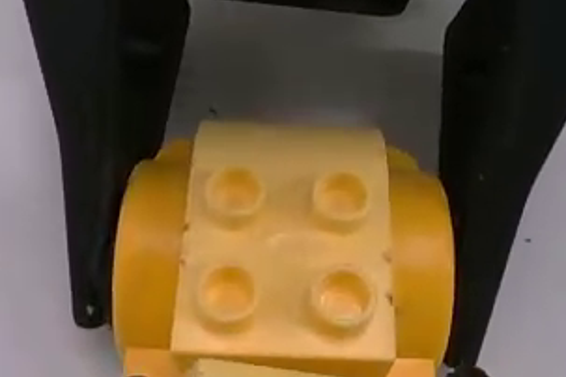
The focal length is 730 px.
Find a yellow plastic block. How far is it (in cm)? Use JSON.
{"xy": [286, 252], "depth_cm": 10.9}
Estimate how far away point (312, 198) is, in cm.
11.2
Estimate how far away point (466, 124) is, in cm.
12.4
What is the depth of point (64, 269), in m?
0.15
